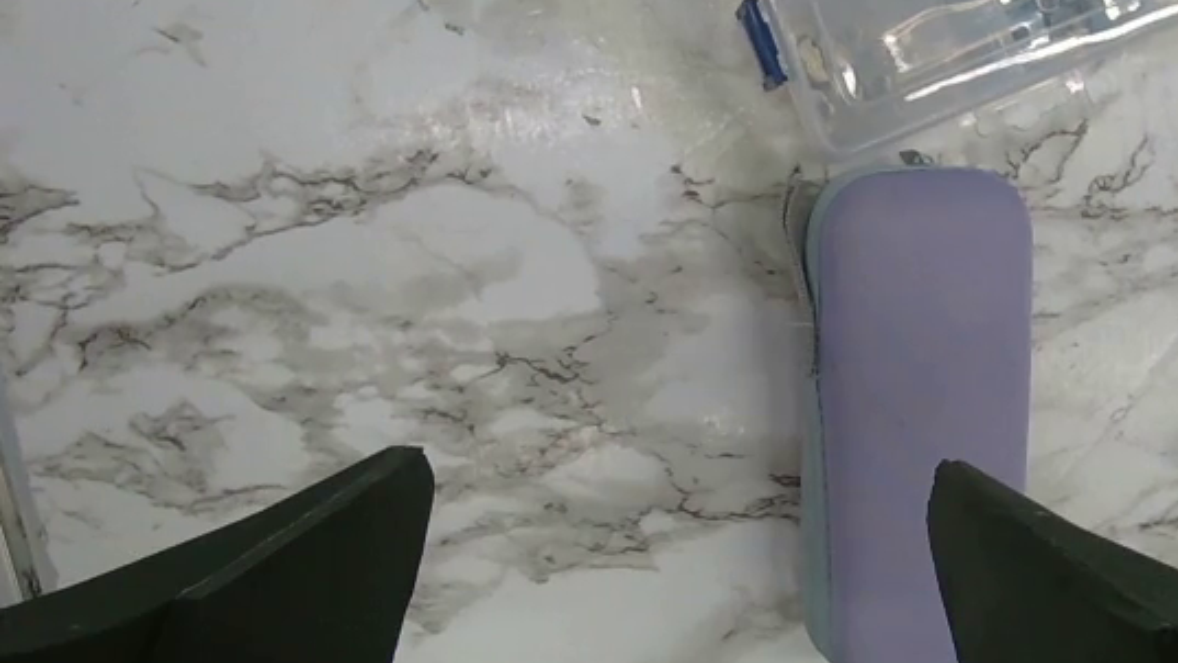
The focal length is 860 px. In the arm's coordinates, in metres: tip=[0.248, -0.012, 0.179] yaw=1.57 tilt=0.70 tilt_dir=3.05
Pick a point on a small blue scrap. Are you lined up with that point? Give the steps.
Small blue scrap: pixel (757, 31)
Going straight down, the gripper lands at: (655, 342)
Gap right in the image ~ 0.035 m
Gap up in the image ~ 0.106 m
Image right, in the arm's axes = (cos(yaw), sin(yaw)) = (cos(1.57), sin(1.57)) = (0.001, 1.000)
Image up, in the arm's axes = (-sin(yaw), cos(yaw)) = (-1.000, 0.001)
Move = gap right * image right + gap up * image up = 0.035 * (0.001, 1.000) + 0.106 * (-1.000, 0.001) = (-0.106, 0.035) m
New position = tip + move = (0.248, -0.012) + (-0.106, 0.035) = (0.142, 0.023) m
Length of the move = sqrt((-0.106)**2 + 0.035**2) = 0.112 m
Lined up (within 0.02 m)? 0.112 >= 0.02, so no
